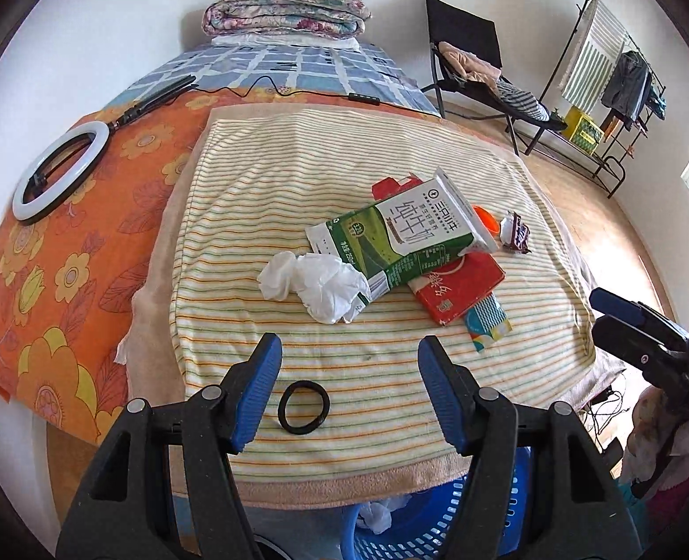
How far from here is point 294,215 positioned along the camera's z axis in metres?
0.264

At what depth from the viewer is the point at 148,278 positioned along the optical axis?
20.4 centimetres

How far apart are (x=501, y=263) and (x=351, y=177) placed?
0.212 meters

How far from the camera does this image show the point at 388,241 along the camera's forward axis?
21.9cm

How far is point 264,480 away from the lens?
0.145 metres

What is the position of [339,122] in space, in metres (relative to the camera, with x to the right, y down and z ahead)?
(-0.008, -0.246, 0.379)

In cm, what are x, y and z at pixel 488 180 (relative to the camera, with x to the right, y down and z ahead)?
(24.1, -16.5, 39.1)

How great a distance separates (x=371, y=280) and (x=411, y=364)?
78 mm

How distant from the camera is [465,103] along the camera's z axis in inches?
57.80

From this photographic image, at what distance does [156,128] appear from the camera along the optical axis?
1.110 ft

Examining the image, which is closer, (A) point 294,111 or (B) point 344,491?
(B) point 344,491

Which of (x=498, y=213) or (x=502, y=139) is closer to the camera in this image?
(x=498, y=213)

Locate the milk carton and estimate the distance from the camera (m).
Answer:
[400,229], 0.221 m

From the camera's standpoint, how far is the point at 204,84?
1.637 feet

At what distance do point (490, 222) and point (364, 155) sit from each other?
189 mm

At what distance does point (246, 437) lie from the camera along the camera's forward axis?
2.68 inches

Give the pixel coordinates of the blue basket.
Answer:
(435, 535)

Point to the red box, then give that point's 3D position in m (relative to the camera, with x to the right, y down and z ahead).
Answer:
(461, 287), at (0.102, 0.007, 0.223)

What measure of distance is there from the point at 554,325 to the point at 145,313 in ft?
1.428

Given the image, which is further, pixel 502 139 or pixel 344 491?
pixel 502 139
